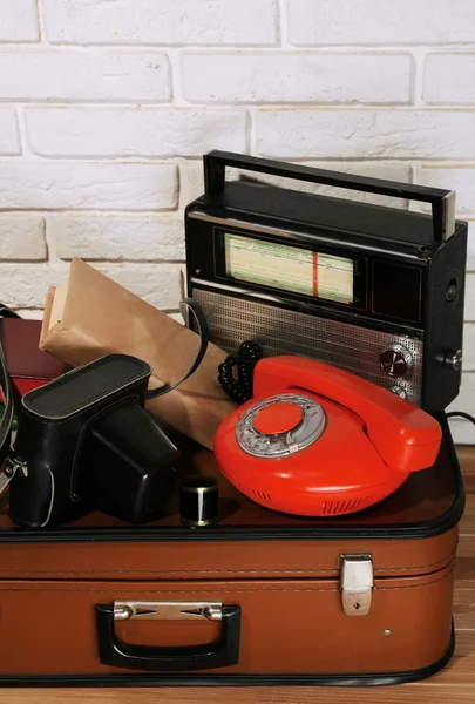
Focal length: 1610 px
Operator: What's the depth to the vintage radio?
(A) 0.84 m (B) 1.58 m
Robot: (B)
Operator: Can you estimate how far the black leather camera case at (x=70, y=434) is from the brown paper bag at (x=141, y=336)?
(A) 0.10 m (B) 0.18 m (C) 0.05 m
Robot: (B)
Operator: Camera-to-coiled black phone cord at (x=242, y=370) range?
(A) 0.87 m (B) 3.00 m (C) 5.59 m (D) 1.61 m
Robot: (D)
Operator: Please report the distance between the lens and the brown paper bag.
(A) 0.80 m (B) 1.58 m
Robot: (B)
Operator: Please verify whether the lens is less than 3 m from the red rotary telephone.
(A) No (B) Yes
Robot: (B)
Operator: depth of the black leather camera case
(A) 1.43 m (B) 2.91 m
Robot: (A)
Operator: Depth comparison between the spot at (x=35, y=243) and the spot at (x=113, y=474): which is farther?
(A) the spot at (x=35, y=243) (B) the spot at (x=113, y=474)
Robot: (A)
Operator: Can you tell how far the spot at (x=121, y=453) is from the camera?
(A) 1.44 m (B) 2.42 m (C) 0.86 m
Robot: (A)
